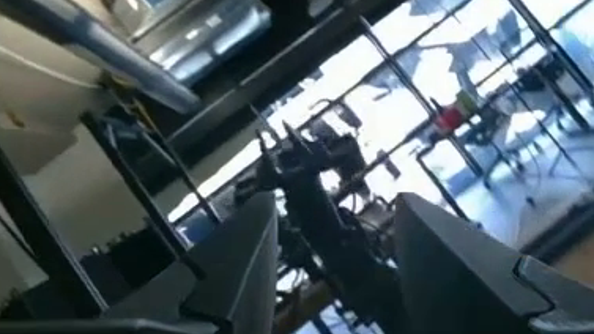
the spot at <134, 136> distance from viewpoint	100.6 in
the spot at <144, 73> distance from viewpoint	130.3 in
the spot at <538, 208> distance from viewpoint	140.0 in
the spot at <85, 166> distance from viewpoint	176.3 in
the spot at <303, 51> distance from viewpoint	183.7 in
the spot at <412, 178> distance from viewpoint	179.3 in
